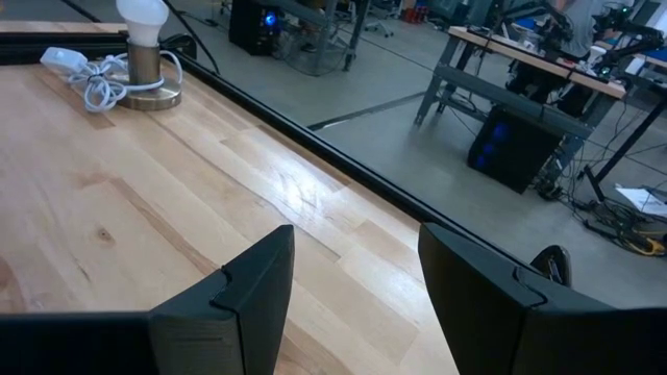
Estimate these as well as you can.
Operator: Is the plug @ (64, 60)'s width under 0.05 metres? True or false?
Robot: true
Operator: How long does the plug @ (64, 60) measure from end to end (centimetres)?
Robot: I'd say 5.8 centimetres.
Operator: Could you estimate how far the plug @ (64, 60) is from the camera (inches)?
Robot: Roughly 17.5 inches from the viewpoint.
